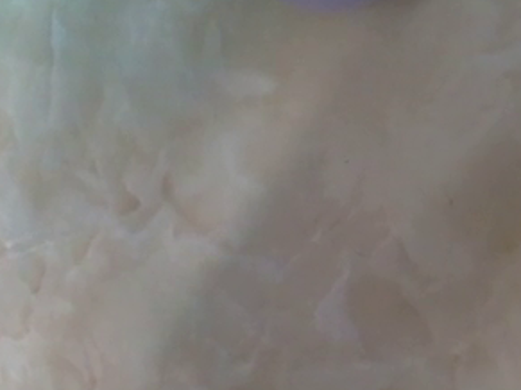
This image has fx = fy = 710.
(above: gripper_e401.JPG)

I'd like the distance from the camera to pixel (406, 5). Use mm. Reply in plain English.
Pixel (406, 5) appears at a camera distance of 153 millimetres.
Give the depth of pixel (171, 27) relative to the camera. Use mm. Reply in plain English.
Pixel (171, 27) is at a depth of 201 millimetres.
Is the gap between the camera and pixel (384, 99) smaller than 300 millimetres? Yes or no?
yes
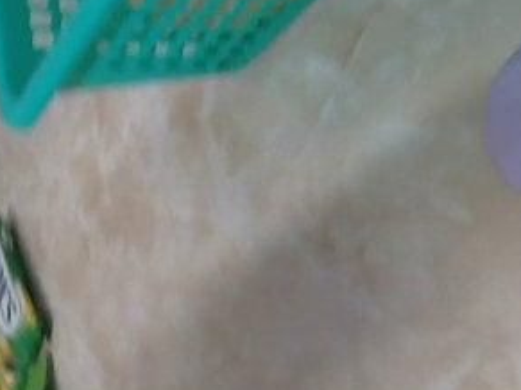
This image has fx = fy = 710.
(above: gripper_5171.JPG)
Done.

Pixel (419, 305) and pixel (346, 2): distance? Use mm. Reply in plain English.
Measured in 3D, the distance from pixel (419, 305) to pixel (346, 2) is 128 millimetres.
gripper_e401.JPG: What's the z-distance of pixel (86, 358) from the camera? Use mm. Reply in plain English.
Pixel (86, 358) sits 274 millimetres from the camera.
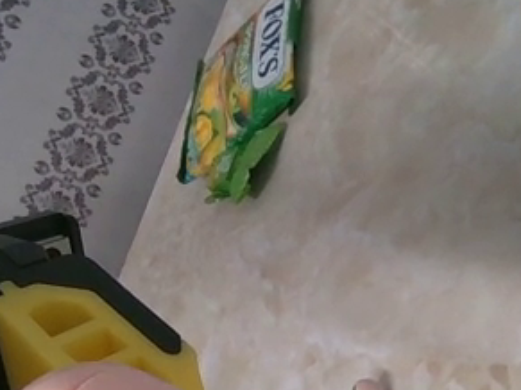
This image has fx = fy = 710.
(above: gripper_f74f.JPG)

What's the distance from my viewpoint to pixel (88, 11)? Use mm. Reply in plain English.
Measured from the camera, pixel (88, 11) is 764 millimetres away.
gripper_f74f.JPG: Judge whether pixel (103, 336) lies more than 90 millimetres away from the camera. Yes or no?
yes
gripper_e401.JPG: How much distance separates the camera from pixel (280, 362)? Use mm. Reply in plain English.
The camera is separated from pixel (280, 362) by 203 millimetres.
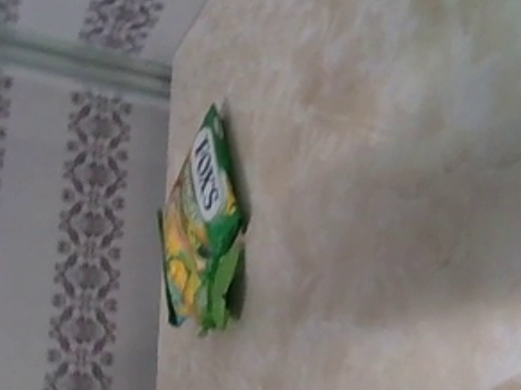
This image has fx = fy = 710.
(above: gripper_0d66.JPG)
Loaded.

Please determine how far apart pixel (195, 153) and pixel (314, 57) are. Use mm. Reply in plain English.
The Euclidean distance from pixel (195, 153) to pixel (314, 57) measures 177 millimetres.
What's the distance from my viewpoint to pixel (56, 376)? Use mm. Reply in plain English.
The z-distance from the camera to pixel (56, 376) is 748 millimetres.
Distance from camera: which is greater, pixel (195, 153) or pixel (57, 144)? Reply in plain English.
Of pixel (195, 153) and pixel (57, 144), the more distant from the viewpoint is pixel (57, 144).
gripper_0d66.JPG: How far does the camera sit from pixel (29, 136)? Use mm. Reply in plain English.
The estimated depth of pixel (29, 136) from the camera is 818 millimetres.
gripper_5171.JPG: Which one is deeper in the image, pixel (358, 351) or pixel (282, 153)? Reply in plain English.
Checking pixel (282, 153) against pixel (358, 351), the farther from the camera turns out to be pixel (282, 153).
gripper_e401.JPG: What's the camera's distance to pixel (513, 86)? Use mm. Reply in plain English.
From where the picture was taken, pixel (513, 86) is about 141 millimetres away.
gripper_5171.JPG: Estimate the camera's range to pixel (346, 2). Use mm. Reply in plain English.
The distance from the camera to pixel (346, 2) is 296 millimetres.
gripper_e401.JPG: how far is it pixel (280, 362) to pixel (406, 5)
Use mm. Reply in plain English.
distance from pixel (280, 362) to pixel (406, 5) is roughly 105 millimetres
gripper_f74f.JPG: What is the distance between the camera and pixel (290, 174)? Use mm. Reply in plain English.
Relative to the camera, pixel (290, 174) sits at a depth of 492 millimetres.
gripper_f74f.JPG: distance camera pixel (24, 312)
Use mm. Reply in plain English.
Pixel (24, 312) has a depth from the camera of 139 millimetres.
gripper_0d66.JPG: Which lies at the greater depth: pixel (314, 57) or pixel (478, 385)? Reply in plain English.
Measured from the camera, the farther of pixel (314, 57) and pixel (478, 385) is pixel (314, 57).
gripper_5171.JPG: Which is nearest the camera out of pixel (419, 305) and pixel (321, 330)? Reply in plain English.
Checking pixel (419, 305) against pixel (321, 330), the one with less depth is pixel (419, 305).
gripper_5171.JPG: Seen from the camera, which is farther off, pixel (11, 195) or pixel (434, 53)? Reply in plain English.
From the camera's viewpoint, the farther of pixel (11, 195) and pixel (434, 53) is pixel (11, 195).
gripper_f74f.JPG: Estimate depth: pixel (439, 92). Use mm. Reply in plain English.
From the lens, pixel (439, 92) is about 386 millimetres away.
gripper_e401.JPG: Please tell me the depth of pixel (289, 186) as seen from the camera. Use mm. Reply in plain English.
In camera coordinates, pixel (289, 186) has a depth of 186 millimetres.
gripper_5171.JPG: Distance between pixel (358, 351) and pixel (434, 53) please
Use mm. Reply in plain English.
In the real scene, pixel (358, 351) and pixel (434, 53) are separated by 117 millimetres, point to point.
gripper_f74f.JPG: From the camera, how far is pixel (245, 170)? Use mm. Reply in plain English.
As far as I can tell, pixel (245, 170) is 510 millimetres from the camera.
